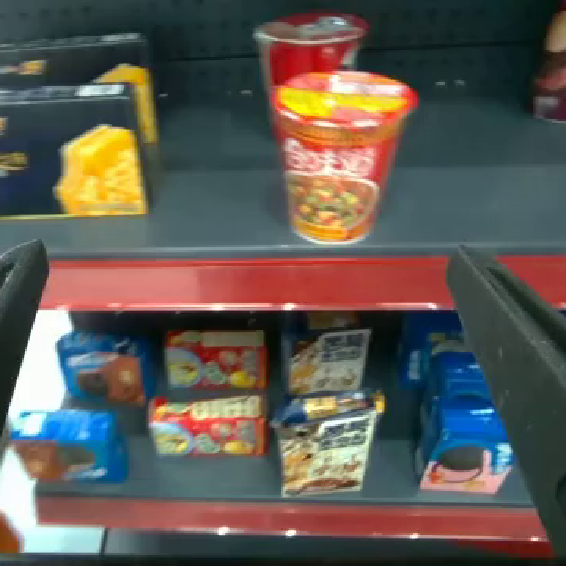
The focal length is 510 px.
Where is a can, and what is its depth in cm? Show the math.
Location: (340, 109)
Endpoints: (297, 232), (355, 72)
Size in the image = √((355 − 297)² + (232 − 72)²) = 170 px
Physical size ≈ 12.4 cm
Distance = focal length × physical size / size in the image = 510 × 12.4 / 170 = 37.2 cm
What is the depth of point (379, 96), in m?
0.351
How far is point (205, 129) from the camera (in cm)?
56.8
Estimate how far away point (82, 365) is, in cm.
73.5
